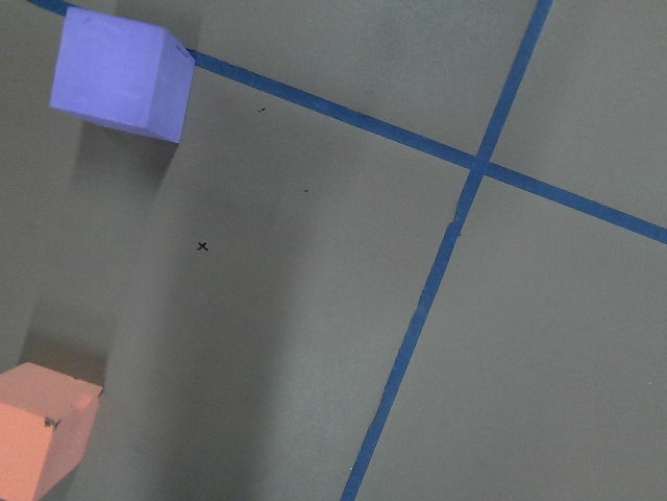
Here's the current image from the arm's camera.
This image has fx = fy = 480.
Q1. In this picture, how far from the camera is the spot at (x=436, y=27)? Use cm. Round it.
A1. It's 34 centimetres away.

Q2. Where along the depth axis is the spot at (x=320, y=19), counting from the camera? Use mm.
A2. It's roughly 339 millimetres from the lens.

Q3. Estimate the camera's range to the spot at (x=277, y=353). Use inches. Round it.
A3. The camera is 14 inches from the spot at (x=277, y=353).

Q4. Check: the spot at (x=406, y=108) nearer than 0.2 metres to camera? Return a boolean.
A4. False

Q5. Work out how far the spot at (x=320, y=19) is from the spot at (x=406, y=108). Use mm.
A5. Roughly 87 millimetres.

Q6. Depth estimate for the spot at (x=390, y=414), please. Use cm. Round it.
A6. About 36 centimetres from the camera.

